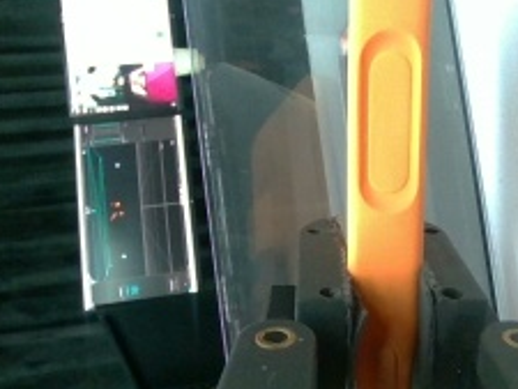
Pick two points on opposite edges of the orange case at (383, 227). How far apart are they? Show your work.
Actual size ≈ 1.3 cm
Endpoints: (348, 226), (422, 229)
Apparent size = √((422 − 348)² + (229 − 226)²) = 74 px
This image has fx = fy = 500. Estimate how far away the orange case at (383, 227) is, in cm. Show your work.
Depth = focal length × actual size ÷ apparent size = 500 × 1.3 ÷ 74 = 8.8 cm
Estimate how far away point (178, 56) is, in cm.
166.0
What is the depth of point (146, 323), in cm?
144.1
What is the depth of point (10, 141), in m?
2.025
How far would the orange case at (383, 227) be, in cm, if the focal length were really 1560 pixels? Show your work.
Depth = focal length × actual size ÷ apparent size = 1560 × 1.3 ÷ 74 = 27.4 cm
